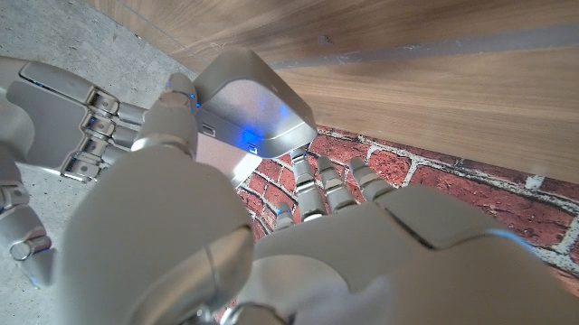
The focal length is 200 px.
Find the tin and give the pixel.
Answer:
[249,106]

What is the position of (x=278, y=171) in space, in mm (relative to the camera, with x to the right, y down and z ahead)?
(-23, 10, 694)

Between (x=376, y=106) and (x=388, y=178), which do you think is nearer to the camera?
(x=376, y=106)

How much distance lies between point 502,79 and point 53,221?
3.239 feet

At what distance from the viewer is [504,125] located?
0.222m

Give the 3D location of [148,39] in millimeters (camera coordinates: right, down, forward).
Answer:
(-379, -330, 561)

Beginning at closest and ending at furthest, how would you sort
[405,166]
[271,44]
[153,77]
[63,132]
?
[63,132] → [271,44] → [405,166] → [153,77]

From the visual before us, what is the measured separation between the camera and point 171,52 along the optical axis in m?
0.589

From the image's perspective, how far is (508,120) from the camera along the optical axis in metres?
0.211

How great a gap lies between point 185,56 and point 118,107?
0.428 meters

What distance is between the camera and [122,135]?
20.5 centimetres

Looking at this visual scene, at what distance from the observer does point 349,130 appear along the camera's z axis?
1.623ft

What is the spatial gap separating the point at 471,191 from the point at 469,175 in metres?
0.025

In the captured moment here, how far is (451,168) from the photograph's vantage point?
0.353 m

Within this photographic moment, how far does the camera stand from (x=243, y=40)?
0.312 meters

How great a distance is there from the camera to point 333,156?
535 millimetres

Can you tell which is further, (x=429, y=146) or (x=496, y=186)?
(x=429, y=146)

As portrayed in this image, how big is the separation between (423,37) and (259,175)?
0.650 m
